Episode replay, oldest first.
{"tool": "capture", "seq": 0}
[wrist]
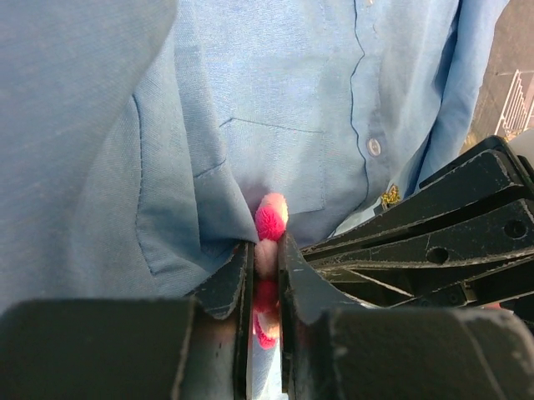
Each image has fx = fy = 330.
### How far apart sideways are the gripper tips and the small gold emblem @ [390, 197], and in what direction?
right 10.0 centimetres

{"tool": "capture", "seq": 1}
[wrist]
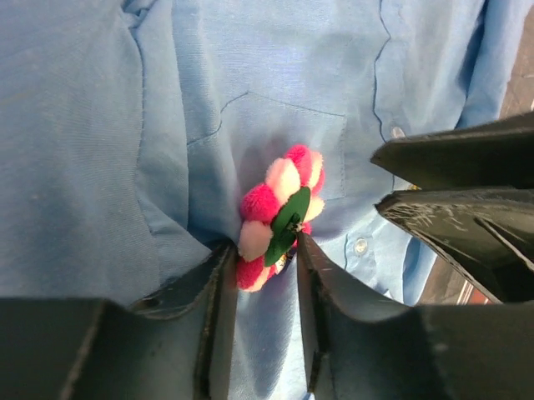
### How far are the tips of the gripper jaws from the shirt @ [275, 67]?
approx. 7.7 centimetres

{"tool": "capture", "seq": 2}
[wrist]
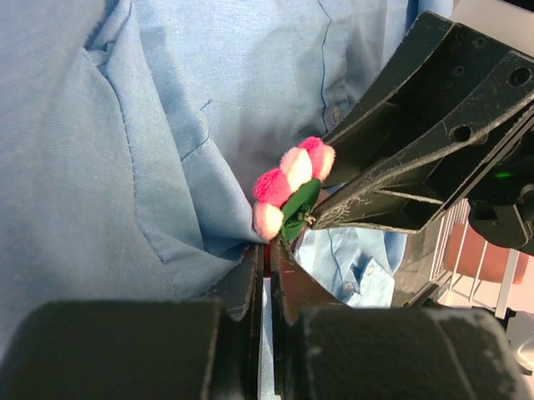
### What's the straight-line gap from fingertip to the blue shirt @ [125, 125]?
approx. 7.7 centimetres

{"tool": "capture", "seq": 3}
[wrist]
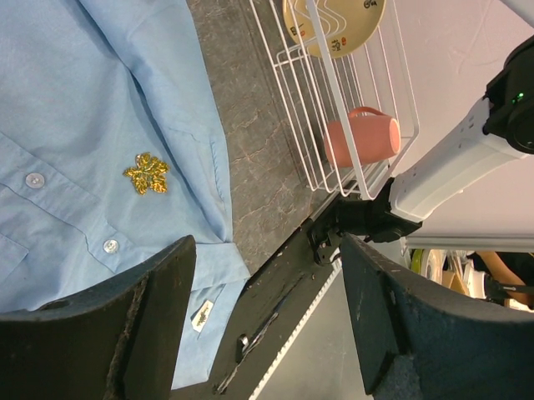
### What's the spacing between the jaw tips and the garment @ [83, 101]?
approx. 22.4 centimetres

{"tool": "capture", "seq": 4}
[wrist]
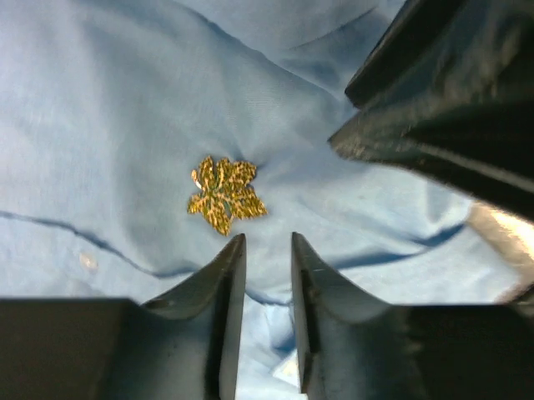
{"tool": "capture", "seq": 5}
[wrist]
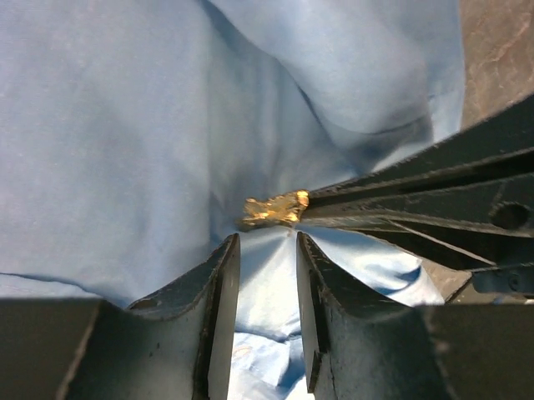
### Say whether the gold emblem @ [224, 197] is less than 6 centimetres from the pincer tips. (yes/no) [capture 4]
yes

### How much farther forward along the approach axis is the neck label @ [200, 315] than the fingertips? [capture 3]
approx. 4.8 centimetres

